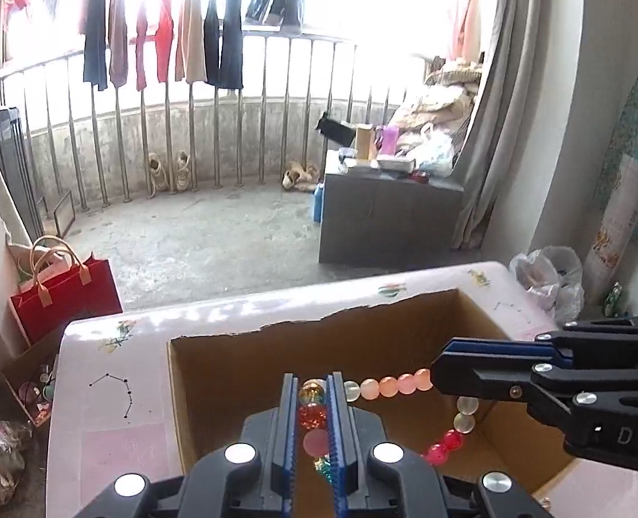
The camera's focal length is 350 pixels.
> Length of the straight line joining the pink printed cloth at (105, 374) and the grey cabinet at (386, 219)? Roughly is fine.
1.2 metres.
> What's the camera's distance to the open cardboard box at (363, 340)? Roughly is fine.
0.3 metres.
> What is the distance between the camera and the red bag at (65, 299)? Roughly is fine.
0.8 metres.
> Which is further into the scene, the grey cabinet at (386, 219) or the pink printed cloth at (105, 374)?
The grey cabinet.
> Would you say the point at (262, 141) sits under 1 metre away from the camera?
No.
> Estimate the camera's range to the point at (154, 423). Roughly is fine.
0.3 metres.
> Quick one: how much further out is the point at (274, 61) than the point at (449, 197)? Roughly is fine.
0.6 metres.
